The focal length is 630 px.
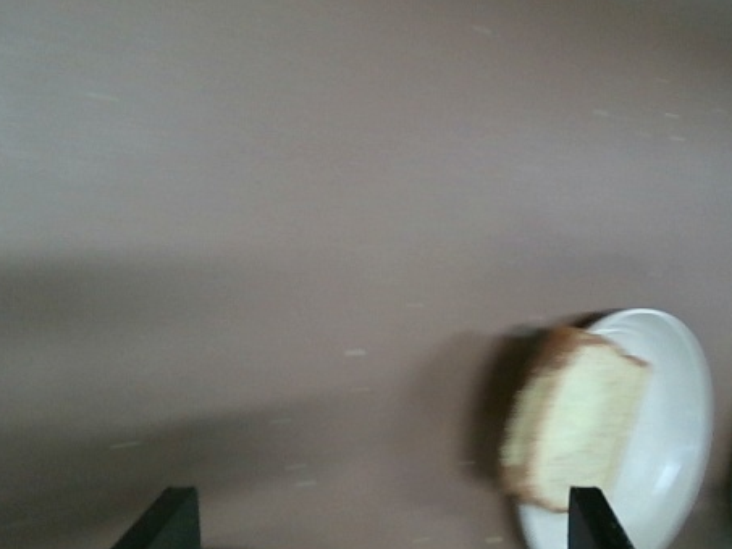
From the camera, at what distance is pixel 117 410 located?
0.279 meters

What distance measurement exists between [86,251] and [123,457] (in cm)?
9.1

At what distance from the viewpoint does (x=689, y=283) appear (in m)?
0.482

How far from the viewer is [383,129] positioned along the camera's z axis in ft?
1.084

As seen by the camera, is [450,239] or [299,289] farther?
[450,239]

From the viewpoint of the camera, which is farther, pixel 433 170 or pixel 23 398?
pixel 433 170

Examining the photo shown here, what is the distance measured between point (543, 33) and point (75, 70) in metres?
0.266

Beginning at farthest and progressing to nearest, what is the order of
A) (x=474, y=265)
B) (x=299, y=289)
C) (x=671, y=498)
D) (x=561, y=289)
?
(x=671, y=498) > (x=561, y=289) > (x=474, y=265) > (x=299, y=289)

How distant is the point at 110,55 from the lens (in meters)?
0.264

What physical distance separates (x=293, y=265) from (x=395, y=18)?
0.462ft

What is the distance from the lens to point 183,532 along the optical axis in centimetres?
14.6

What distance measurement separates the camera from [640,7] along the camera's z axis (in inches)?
16.69

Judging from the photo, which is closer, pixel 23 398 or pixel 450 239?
pixel 23 398

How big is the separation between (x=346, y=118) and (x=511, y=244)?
13.3 cm

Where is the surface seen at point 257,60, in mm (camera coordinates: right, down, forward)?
(-50, -99, 294)

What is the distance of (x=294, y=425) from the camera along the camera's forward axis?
0.321 m

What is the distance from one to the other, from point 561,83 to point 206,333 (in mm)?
268

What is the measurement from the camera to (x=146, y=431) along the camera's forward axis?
28.6 centimetres

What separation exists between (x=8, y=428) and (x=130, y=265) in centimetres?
7.8

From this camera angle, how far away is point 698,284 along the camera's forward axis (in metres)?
0.489

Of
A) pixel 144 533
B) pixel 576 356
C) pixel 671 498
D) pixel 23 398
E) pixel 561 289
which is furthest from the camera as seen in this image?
pixel 671 498

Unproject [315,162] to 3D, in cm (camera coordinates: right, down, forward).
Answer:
(-2.4, -5.6, 31.3)

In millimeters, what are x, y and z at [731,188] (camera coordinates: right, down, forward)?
(310, -73, 502)
